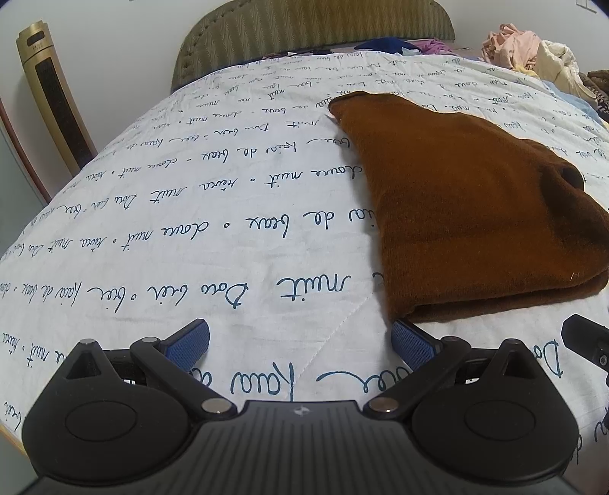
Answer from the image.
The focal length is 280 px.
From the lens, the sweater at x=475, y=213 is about seventeen centimetres away.
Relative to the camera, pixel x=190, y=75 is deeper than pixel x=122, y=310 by seventy-seven centimetres.
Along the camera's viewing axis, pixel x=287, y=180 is twenty-seven centimetres out.
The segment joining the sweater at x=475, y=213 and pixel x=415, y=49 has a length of one hundred nineteen centimetres.
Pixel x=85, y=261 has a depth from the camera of twenty-two centimetres.
